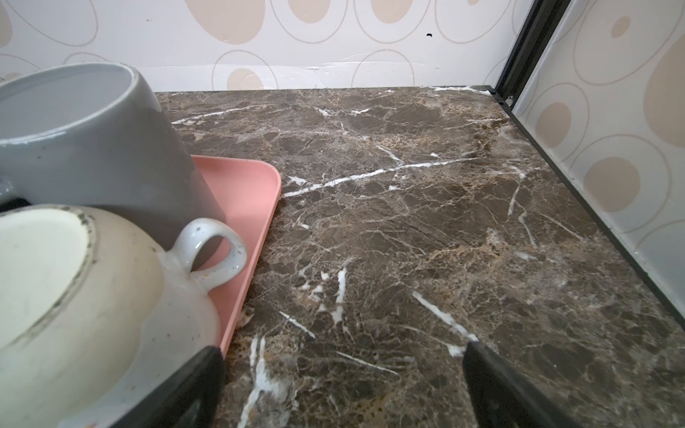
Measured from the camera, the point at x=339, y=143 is 29.0cm away.
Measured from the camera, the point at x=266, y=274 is 18.9cm away.
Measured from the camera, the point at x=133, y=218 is 13.7cm away.
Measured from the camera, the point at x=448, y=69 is 39.8cm away.
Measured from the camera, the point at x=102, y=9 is 33.2cm away.
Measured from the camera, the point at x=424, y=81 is 41.1cm away.
